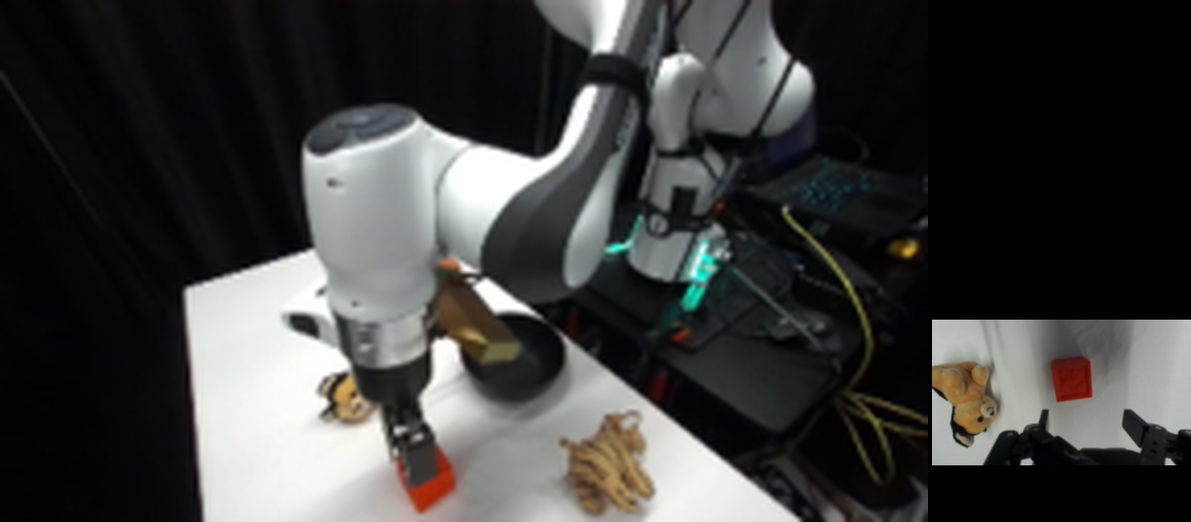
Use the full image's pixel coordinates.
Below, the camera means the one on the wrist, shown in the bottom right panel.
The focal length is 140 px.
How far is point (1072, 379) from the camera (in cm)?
20.1
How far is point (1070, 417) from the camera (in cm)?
27.8
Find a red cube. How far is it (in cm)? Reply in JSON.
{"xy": [1071, 379], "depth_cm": 20.1}
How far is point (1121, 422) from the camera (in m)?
0.282
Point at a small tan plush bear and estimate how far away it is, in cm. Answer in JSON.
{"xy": [966, 398], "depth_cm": 20.8}
